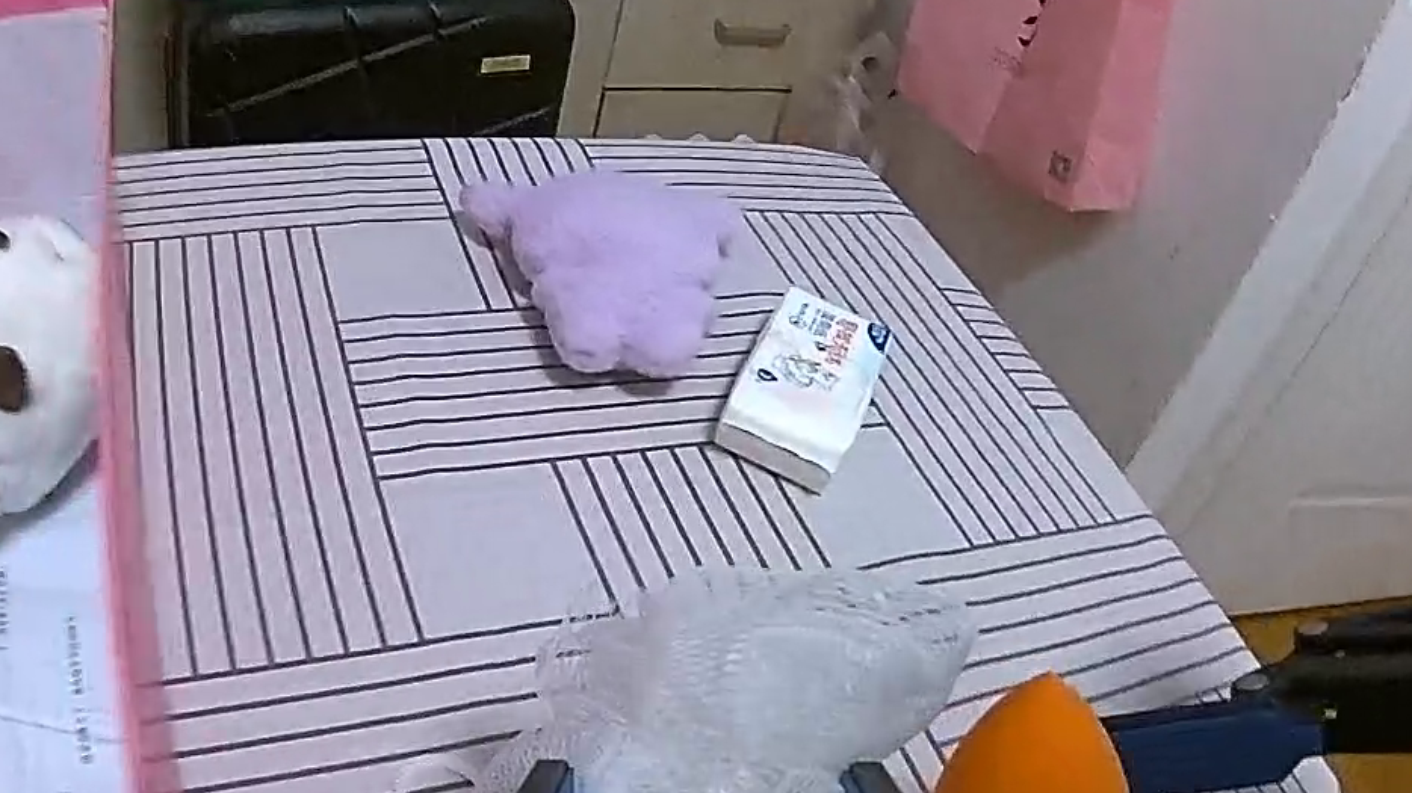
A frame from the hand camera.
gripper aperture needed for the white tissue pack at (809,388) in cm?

4.3 centimetres

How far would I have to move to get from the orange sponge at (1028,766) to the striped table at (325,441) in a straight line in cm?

23.1 centimetres

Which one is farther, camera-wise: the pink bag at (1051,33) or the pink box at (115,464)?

the pink bag

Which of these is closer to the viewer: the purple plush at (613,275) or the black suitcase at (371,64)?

the purple plush

